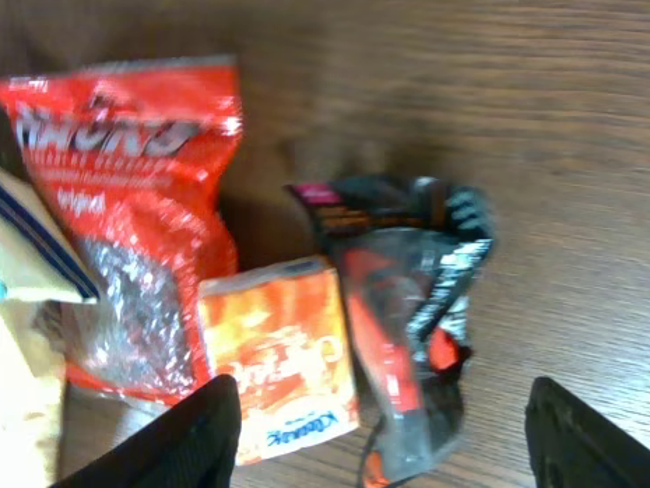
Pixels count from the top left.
I'm curious how wide the packet at [270, 308] is. Reply in plain English.
=> Roughly 4.8 cm.
Camera-to-packet at [270, 308] range? Reply in plain English.
=> Close to 16.9 cm.
How big is the packet at [270, 308] along its longest side? Reply in plain English.
=> 7.5 cm, roughly.
